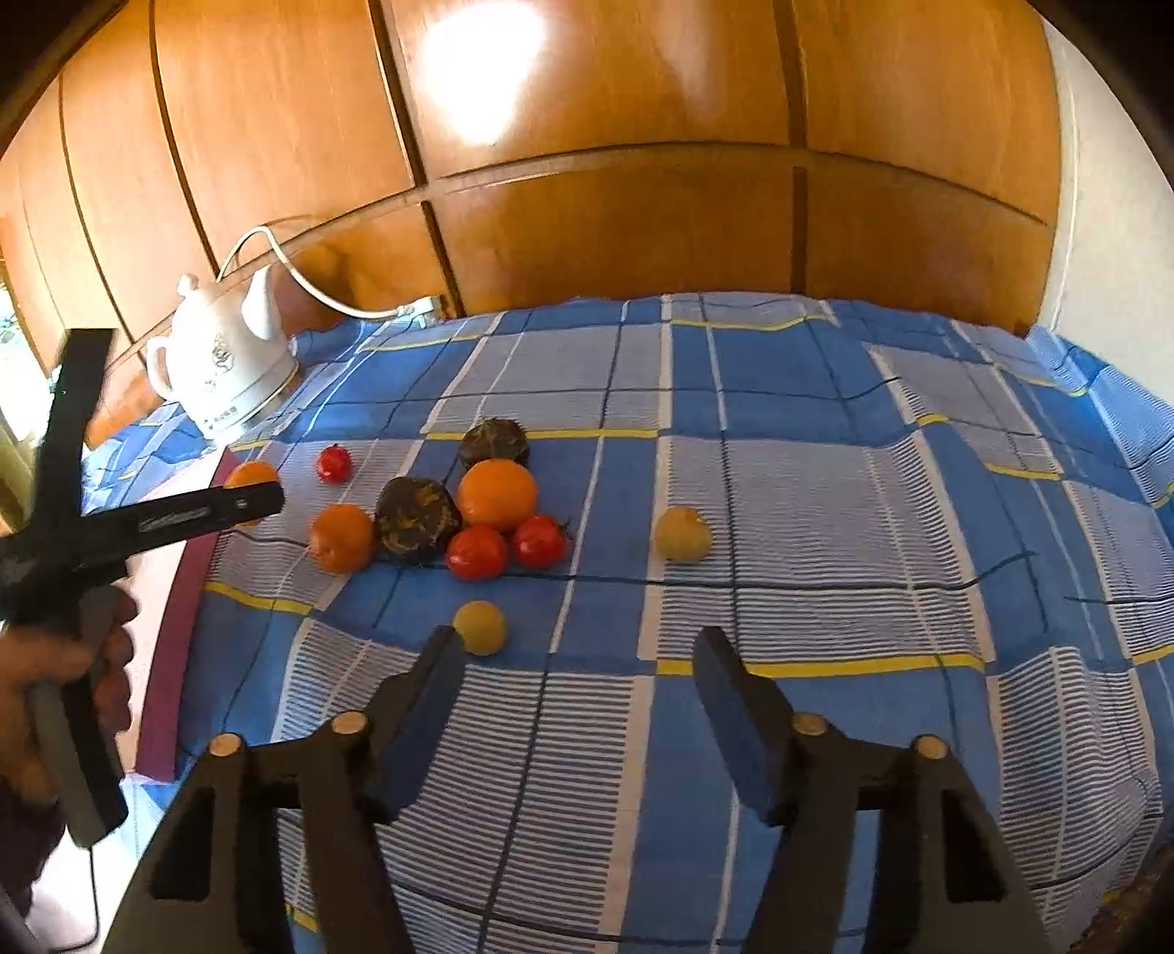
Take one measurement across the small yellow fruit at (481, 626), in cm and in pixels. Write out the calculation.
Physical size ≈ 2.6 cm
Edges: (469, 602), (495, 655)
Apparent size = sqrt((495 - 469)^2 + (655 - 602)^2) = 59 px
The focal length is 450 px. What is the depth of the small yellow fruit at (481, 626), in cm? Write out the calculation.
Depth = focal length * physical size / apparent size = 450 * 2.6 / 59 = 19.8 cm
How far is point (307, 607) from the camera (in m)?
0.222
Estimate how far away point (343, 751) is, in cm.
6.4
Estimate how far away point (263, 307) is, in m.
0.356
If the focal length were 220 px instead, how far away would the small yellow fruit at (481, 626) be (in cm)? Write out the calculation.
Depth = focal length * physical size / apparent size = 220 * 2.6 / 59 = 9.7 cm
